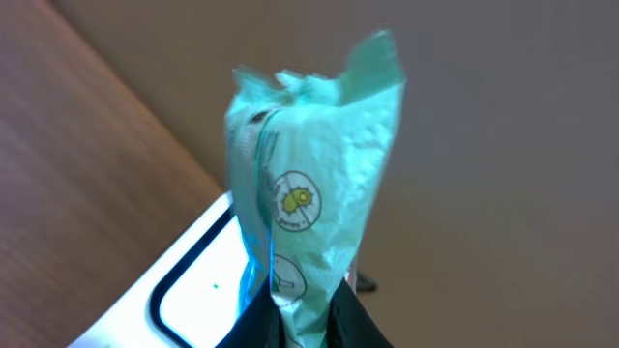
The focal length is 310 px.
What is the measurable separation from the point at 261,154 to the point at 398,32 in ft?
0.516

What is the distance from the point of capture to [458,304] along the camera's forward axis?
27.6 cm

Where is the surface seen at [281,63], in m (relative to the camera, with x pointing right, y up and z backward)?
(-0.018, 0.079, -0.227)

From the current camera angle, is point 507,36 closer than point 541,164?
Yes

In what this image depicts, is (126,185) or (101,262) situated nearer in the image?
(101,262)

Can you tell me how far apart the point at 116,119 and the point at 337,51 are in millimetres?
182

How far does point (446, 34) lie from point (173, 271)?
19.9 centimetres

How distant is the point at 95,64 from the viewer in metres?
0.259

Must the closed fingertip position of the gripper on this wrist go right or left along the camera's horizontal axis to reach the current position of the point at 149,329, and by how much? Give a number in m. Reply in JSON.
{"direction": "left", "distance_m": 0.072}

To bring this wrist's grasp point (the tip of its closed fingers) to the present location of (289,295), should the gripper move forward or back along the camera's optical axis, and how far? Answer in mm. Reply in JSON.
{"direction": "back", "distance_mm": 24}

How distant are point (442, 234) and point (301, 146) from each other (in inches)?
8.53

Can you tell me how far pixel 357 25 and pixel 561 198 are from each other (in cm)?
17.4

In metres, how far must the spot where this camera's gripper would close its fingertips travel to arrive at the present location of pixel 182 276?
0.089

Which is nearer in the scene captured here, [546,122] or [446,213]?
[546,122]

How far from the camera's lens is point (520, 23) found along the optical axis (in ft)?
0.550

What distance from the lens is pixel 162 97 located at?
28.1 cm

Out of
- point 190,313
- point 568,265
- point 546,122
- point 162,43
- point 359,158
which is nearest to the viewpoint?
point 359,158

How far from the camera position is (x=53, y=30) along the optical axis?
0.247 meters

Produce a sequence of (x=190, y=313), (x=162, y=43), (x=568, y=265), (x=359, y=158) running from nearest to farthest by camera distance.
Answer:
(x=359, y=158) → (x=190, y=313) → (x=568, y=265) → (x=162, y=43)

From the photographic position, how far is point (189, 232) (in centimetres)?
16.6

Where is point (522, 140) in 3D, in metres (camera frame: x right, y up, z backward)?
(0.135, 0.020, -0.195)

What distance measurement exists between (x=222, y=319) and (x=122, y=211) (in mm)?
115

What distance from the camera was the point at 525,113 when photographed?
7.36 inches

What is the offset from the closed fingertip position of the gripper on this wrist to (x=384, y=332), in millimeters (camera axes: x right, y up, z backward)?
(83, -134, -236)

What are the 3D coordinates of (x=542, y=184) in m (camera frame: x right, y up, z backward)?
(0.154, -0.007, -0.203)

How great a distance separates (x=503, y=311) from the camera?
0.861ft

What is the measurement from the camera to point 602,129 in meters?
0.177
